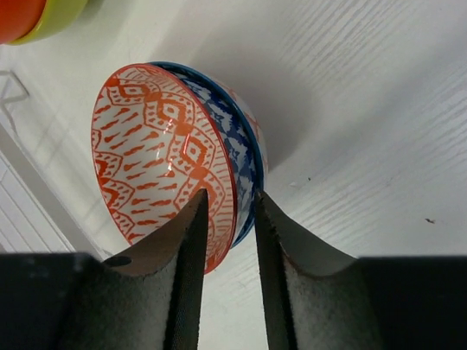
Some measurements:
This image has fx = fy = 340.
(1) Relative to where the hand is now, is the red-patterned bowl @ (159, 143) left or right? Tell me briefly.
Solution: Pretty sure it's left.
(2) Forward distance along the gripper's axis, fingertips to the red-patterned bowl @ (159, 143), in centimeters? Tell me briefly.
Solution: 6.7 centimeters forward.
